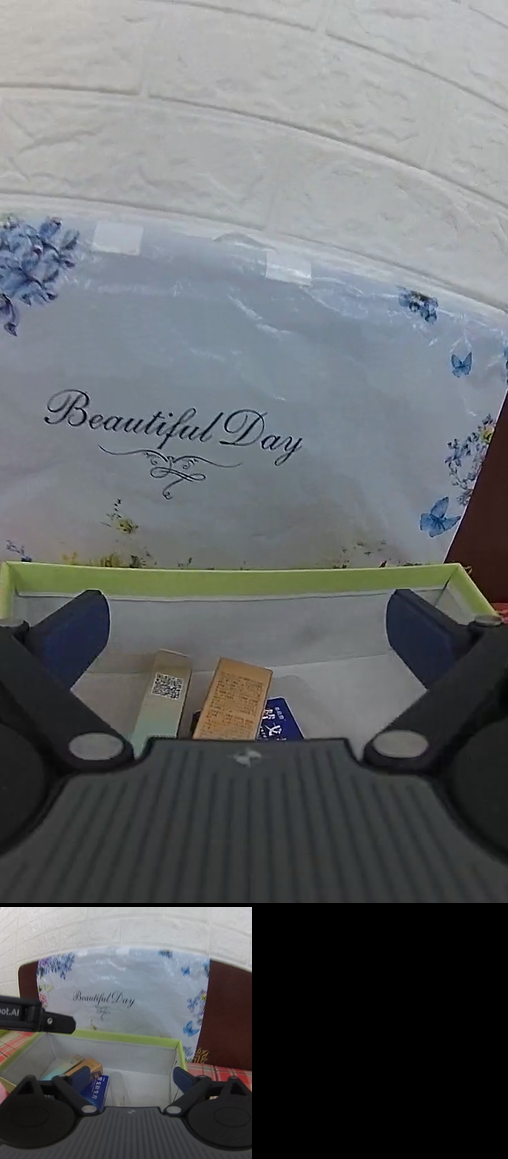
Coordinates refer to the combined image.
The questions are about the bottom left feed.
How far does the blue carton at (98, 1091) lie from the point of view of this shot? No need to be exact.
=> Maybe 22 centimetres.
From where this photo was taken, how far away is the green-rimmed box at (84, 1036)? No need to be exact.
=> I'd say 27 centimetres.
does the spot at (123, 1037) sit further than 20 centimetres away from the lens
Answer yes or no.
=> yes
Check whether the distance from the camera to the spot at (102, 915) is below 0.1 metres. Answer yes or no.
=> no
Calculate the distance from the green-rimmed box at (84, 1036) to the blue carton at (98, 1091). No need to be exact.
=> My estimate is 11 centimetres.
